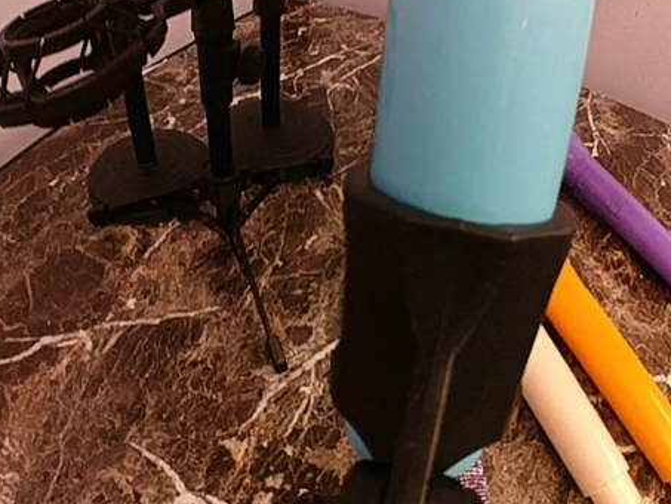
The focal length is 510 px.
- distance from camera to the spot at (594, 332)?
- Estimated at 29.3 centimeters.
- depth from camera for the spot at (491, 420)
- Somewhere near 7.4 centimeters.
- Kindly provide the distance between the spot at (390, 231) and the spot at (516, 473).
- Best guess: 25.4 centimeters.
